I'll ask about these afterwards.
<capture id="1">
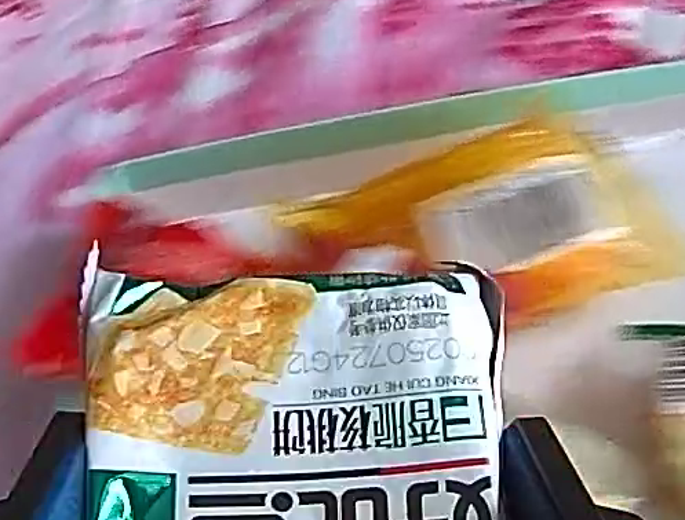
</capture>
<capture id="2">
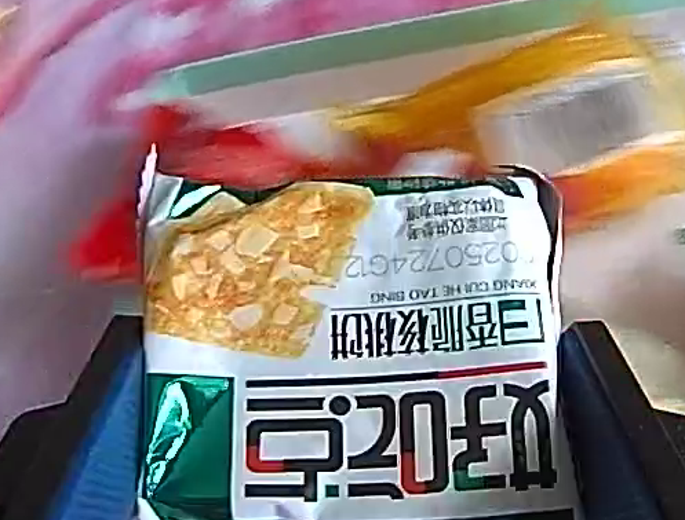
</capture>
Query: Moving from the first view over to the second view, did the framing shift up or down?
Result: Down.
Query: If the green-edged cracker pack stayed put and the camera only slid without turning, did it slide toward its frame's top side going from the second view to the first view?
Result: Yes.
